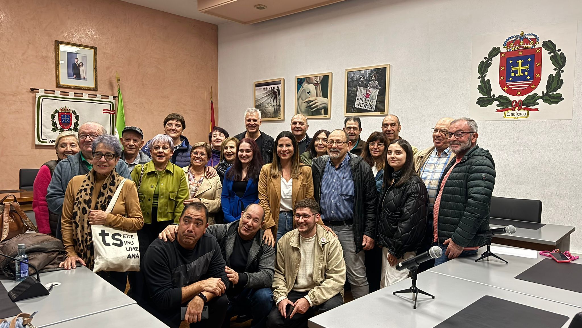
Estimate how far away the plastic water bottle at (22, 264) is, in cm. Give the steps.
Opposite edges: (21, 243), (21, 281)
Actual span across the line of sight ≈ 20.3 cm
Apparent span = 281 - 243 = 38 px
Focal length ≈ 390 px
Depth = focal length × actual span / apparent span = 390 × 20.3 / 38 = 208.3 cm
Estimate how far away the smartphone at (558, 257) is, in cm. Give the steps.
Opposite edges: (549, 253), (570, 260)
Actual span across the line of sight ≈ 15.2 cm
Apparent span = √((570 - 549)² + (260 - 253)²) = 22 px
Depth = focal length × actual span / apparent span = 390 × 15.2 / 22 = 269.5 cm
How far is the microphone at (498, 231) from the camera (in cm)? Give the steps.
Opposite edges: (485, 232), (516, 229)
Actual span across the line of sight ≈ 19.0 cm
Apparent span = √((516 - 485)² + (232 - 229)²) = 31 px
Depth = focal length × actual span / apparent span = 390 × 19.0 / 31 = 239.0 cm
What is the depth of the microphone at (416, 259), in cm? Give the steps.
Opposite edges: (398, 270), (441, 249)
Actual span across the line of sight ≈ 23.2 cm
Apparent span = √((441 - 398)² + (270 - 249)²) = 48 px
Depth = focal length × actual span / apparent span = 390 × 23.2 / 48 = 188.5 cm
